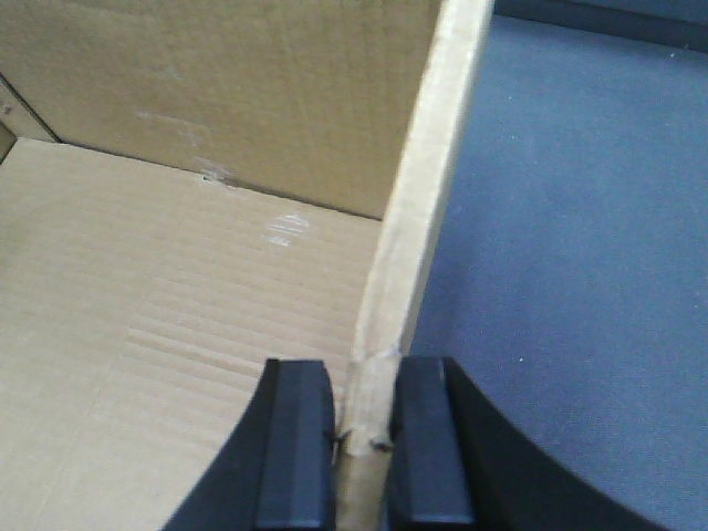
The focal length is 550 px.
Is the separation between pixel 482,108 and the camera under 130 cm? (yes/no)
Yes
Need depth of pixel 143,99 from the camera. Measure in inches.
12.0 in
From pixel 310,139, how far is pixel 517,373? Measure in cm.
30.3 cm
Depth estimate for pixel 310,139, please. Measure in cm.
28.9 cm
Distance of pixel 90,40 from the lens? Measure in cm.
27.5 cm
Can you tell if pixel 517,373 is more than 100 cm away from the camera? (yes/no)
No
